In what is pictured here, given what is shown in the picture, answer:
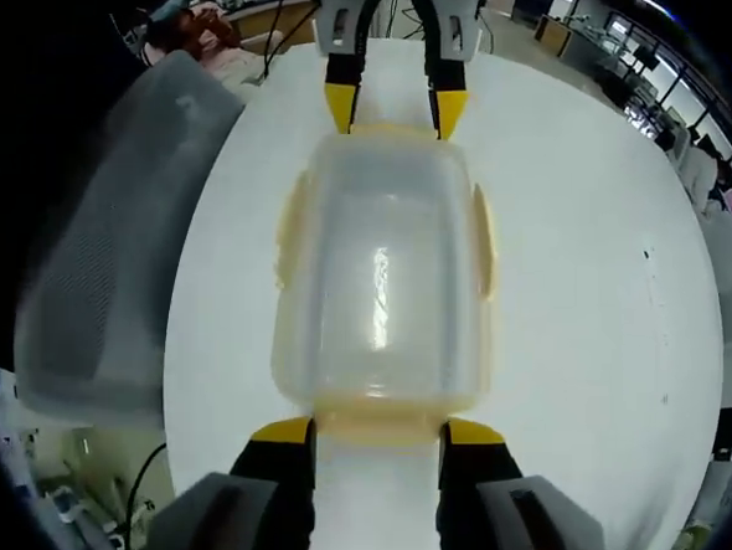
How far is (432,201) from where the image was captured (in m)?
0.227

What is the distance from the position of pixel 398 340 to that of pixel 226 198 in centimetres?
22.4

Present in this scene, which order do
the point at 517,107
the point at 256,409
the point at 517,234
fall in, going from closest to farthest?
1. the point at 256,409
2. the point at 517,234
3. the point at 517,107

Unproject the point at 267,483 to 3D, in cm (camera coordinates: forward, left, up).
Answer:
(5.2, 2.9, -5.8)

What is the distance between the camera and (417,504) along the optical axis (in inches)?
5.59

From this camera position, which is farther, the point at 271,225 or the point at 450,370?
the point at 271,225

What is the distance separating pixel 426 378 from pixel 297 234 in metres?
0.155

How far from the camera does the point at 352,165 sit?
23.8 centimetres

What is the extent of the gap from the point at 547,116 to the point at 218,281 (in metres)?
0.518

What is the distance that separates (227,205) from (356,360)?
0.200m

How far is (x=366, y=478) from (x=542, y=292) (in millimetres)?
216

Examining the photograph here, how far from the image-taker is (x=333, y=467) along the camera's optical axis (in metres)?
0.156

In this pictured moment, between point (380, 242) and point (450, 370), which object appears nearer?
point (450, 370)

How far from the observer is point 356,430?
0.358 feet

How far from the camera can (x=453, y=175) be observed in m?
0.235

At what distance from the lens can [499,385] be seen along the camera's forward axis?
173mm

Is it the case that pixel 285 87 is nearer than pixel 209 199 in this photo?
No

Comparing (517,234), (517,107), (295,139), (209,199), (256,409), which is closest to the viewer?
(256,409)

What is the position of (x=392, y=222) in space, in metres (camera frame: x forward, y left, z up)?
(0.221, -0.023, 0.045)

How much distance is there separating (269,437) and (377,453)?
4.56 inches

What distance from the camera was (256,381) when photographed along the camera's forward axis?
18.0 cm

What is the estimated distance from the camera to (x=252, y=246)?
219 millimetres

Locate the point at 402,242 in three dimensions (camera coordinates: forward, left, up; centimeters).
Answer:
(21.4, -3.0, 2.7)
